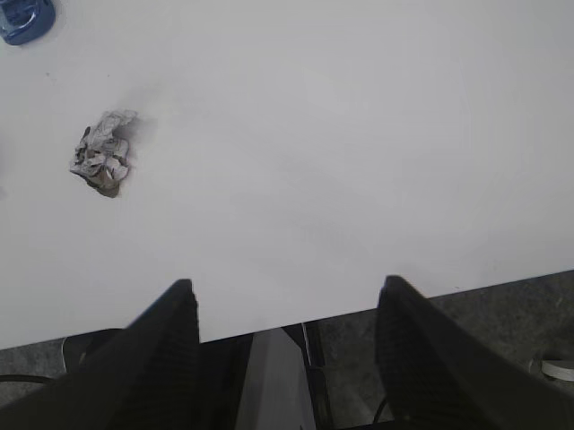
### How far must I push the gripper forward so the fingertips line up with the blue translucent pencil sharpener at pixel (27,20)? A rough figure will do.
Around 234mm to go.

### In the camera's picture, would you move the gripper up or down to point at the blue translucent pencil sharpener at pixel (27,20)?
Up, in the camera frame.

### left or right of the jaws: the blue translucent pencil sharpener at pixel (27,20)
The answer is left.

